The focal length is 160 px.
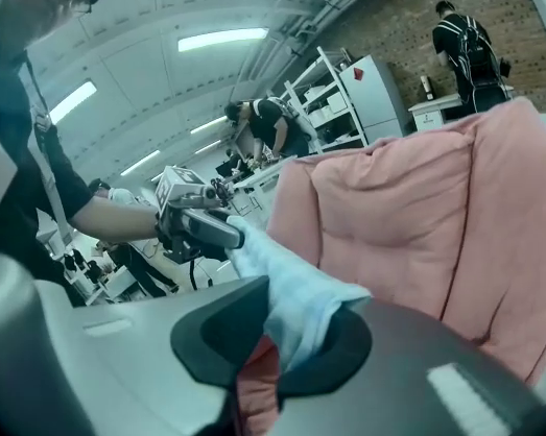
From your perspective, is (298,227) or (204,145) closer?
(298,227)

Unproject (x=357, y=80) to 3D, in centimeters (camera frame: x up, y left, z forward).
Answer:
(169.0, -106.0, 138.0)

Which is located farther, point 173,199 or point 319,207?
point 319,207

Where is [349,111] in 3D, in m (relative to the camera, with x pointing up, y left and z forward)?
(1.460, -1.057, 1.744)

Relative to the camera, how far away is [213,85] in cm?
248.1

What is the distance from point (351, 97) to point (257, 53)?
1951 millimetres

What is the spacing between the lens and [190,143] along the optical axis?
4.03 metres

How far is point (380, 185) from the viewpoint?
0.26m

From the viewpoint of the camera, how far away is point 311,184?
0.43 m

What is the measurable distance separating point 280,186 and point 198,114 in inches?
172.88

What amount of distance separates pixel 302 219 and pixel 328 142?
2.57 meters

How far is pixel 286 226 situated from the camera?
1.449 feet

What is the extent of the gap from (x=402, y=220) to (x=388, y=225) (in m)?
0.03

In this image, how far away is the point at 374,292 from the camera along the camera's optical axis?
309 millimetres

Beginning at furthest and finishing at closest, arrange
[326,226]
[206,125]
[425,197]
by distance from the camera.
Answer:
[206,125] > [326,226] > [425,197]

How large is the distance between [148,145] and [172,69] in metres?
2.56

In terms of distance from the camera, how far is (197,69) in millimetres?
1848

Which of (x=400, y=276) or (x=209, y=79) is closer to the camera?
(x=400, y=276)

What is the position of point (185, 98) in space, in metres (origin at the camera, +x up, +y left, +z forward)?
(2.296, 1.764, 2.357)

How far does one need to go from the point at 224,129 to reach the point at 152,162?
96.00 inches

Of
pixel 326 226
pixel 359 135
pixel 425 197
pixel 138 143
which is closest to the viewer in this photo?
pixel 425 197

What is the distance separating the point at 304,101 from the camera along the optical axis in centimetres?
238.1

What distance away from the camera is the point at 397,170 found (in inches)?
8.82
